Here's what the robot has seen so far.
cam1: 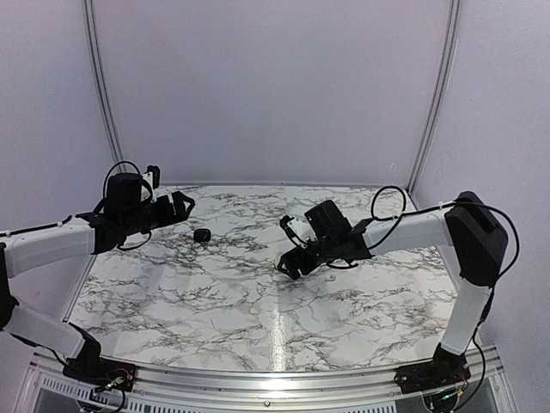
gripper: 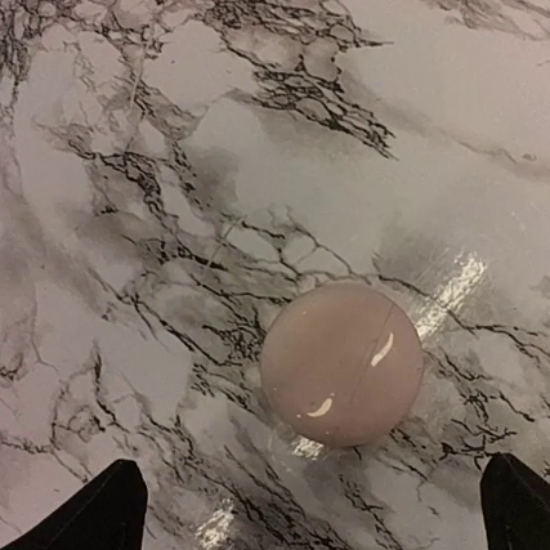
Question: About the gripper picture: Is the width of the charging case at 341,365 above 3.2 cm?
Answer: yes

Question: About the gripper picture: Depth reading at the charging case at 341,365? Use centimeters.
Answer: 12.5

